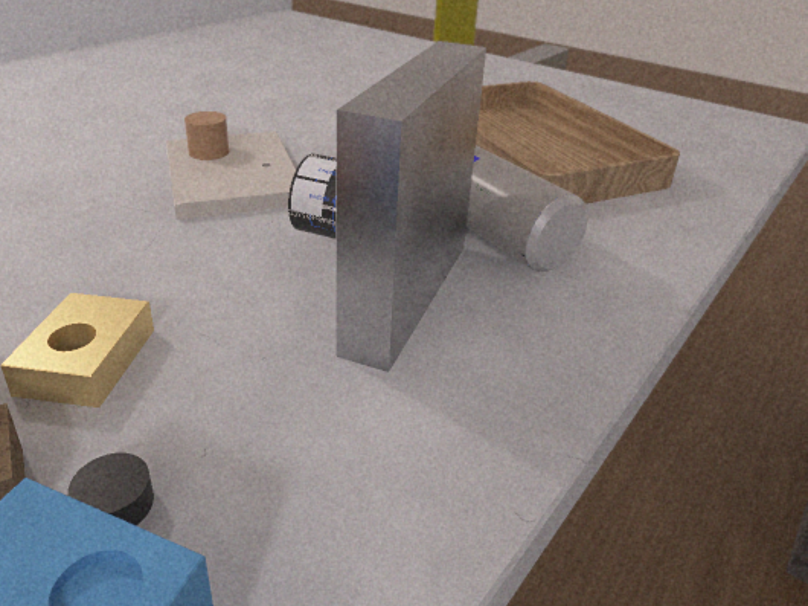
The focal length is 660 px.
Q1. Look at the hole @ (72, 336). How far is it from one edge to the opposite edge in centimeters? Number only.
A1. 2.2

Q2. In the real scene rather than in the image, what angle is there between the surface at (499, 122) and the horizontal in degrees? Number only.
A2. 0

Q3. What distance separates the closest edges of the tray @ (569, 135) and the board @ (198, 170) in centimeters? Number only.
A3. 14.8

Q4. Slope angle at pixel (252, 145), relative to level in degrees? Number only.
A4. 0

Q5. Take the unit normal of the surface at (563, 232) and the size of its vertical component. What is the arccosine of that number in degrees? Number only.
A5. 90

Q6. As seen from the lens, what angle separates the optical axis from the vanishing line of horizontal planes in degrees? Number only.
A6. 35

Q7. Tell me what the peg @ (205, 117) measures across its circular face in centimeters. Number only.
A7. 3.3

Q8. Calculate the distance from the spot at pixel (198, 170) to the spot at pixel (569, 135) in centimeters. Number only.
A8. 34.3

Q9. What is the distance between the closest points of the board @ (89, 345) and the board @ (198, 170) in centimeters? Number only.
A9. 12.2

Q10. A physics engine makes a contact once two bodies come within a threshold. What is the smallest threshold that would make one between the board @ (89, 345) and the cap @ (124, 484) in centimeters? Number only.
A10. 4.4

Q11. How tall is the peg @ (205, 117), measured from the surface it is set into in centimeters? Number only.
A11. 3.0

